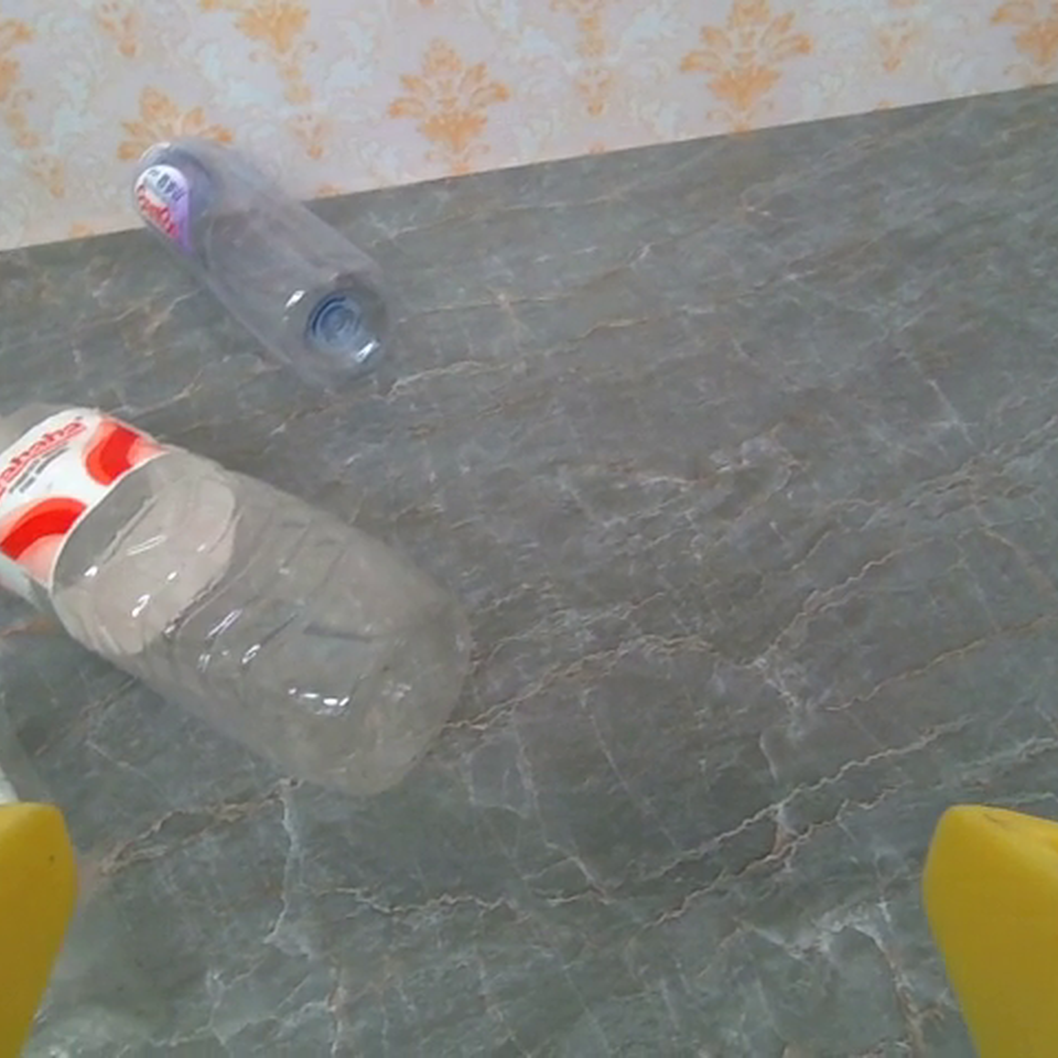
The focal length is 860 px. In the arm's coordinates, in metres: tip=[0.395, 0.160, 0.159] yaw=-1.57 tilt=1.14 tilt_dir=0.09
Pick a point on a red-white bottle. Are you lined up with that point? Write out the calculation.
Red-white bottle: at (203, 598)
Where the gripper would land, going straight down: (605, 1040)
Gap right in the image ≈ -0.094 m
Gap up in the image ≈ 0.096 m
Image right, in the arm's axes = (cos(yaw), sin(yaw)) = (cos(-1.57), sin(-1.57)) = (0.001, -1.000)
Image up, in the arm's axes = (-sin(yaw), cos(yaw)) = (1.000, 0.001)
Move = gap right × image right + gap up × image up = -0.094 × (0.001, -1.000) + 0.096 × (1.000, 0.001) = (0.096, 0.094) m
Goal = tip + move = (0.395, 0.160) + (0.096, 0.094) = (0.491, 0.254) m
Distance to move = √(0.096² + 0.094²) = 0.134 m
Lined up (within 0.02 m)? 0.134 ≥ 0.02, so no
